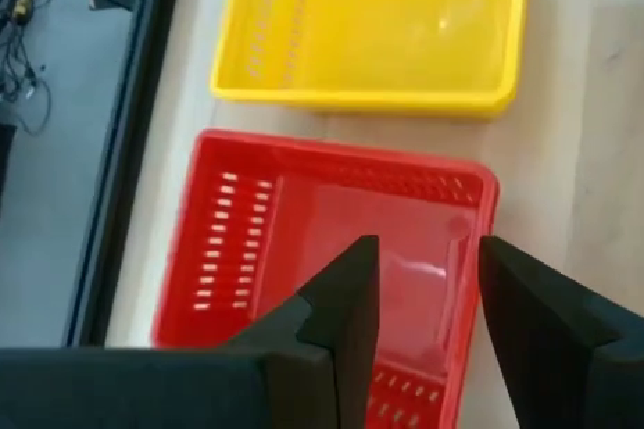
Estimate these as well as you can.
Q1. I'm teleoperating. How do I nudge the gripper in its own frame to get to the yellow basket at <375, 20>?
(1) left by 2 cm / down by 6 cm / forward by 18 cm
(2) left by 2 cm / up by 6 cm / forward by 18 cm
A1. (2) left by 2 cm / up by 6 cm / forward by 18 cm

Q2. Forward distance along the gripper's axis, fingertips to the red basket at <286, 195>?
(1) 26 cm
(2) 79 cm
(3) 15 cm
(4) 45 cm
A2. (3) 15 cm

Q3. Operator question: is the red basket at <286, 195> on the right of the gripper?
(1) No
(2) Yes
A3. (1) No

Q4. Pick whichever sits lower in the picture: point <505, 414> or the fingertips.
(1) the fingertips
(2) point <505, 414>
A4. (2) point <505, 414>

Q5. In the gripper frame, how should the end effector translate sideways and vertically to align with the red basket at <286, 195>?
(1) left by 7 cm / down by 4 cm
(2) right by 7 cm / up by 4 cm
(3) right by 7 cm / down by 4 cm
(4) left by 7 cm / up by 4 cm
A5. (1) left by 7 cm / down by 4 cm

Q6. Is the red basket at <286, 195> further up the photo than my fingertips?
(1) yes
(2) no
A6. (1) yes

